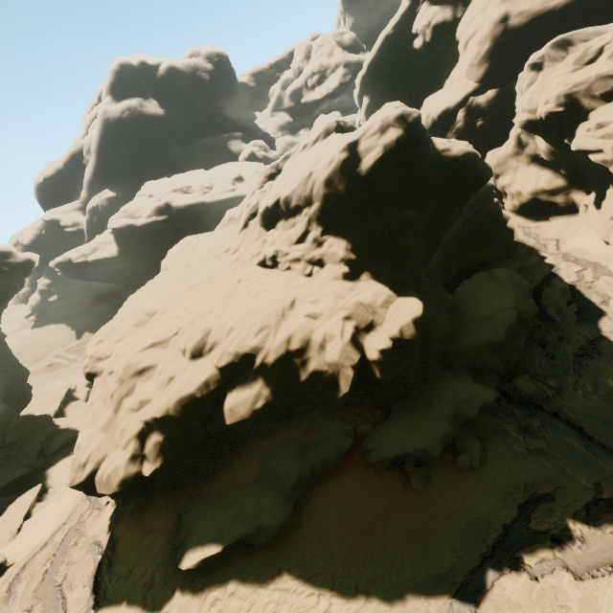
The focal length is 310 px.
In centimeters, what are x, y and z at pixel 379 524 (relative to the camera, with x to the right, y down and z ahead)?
(237, 706, 993)

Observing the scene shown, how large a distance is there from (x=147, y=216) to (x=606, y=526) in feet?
165

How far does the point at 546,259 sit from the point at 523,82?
12.3 m

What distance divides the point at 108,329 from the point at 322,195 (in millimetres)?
13491

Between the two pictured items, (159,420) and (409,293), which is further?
(159,420)

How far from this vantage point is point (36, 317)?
65.0 metres

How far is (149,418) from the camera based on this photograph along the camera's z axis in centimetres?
1209

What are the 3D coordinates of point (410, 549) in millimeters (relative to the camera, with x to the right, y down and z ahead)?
(3171, 7408, 9352)

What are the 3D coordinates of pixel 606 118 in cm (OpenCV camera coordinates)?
(1594, -999, 1627)

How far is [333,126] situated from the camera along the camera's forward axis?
1812cm

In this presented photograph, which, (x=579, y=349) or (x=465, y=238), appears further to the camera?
(x=465, y=238)

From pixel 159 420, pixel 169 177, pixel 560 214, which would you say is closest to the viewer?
pixel 159 420

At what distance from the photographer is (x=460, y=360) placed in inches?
512

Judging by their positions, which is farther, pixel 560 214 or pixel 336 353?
pixel 560 214

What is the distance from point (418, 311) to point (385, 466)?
5675mm

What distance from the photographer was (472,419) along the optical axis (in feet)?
37.3

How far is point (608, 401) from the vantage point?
35.3 ft

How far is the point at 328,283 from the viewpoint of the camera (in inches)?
487

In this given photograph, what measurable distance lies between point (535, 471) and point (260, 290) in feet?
37.9

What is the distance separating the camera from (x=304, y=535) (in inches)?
402

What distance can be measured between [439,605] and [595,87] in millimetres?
25470

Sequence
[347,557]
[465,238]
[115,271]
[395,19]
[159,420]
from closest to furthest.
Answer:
[347,557] → [159,420] → [465,238] → [395,19] → [115,271]

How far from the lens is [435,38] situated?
3231cm
